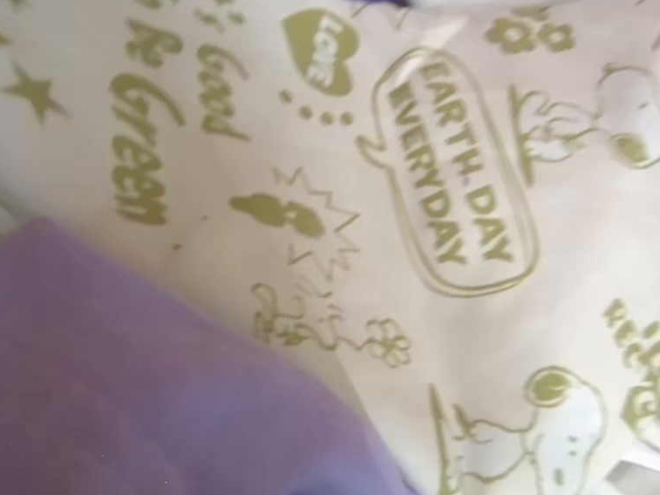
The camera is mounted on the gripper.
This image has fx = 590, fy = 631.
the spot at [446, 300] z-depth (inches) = 6.3
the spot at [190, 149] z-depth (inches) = 6.1
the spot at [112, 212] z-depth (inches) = 5.5
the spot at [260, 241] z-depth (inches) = 5.9
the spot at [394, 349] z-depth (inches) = 6.0
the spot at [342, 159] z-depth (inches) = 6.9
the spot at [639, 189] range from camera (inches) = 6.8
